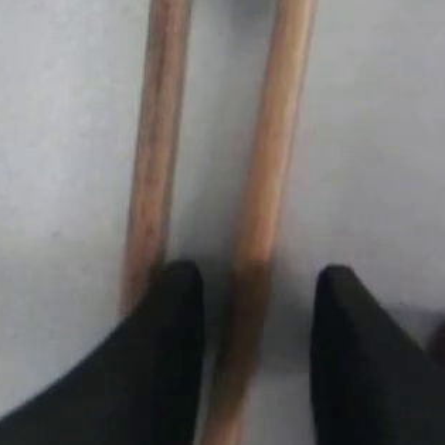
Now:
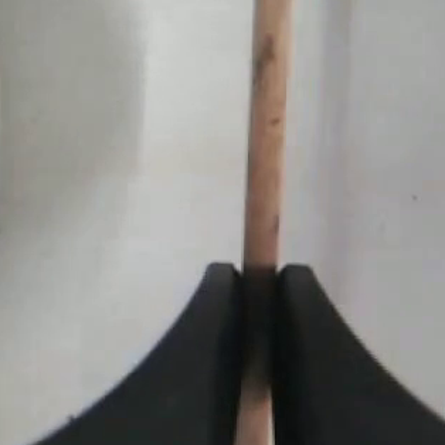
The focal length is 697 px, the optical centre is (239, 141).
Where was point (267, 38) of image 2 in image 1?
moved
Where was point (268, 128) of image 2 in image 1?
moved
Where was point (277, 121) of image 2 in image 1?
moved
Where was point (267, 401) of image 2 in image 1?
on the gripper
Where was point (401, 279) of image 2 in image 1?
out of view
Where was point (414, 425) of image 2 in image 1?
on the gripper
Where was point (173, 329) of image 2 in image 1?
on the gripper
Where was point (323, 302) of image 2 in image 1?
on the gripper
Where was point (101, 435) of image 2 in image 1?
on the gripper
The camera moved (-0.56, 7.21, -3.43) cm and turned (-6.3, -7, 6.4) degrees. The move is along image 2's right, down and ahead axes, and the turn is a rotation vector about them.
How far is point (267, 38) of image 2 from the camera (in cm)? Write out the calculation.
In image 1: it moved, so can't triangulate
Depth by eye ~ 11.3 cm
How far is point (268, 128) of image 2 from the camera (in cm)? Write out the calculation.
In image 1: it moved, so can't triangulate
Depth by eye ~ 11.4 cm
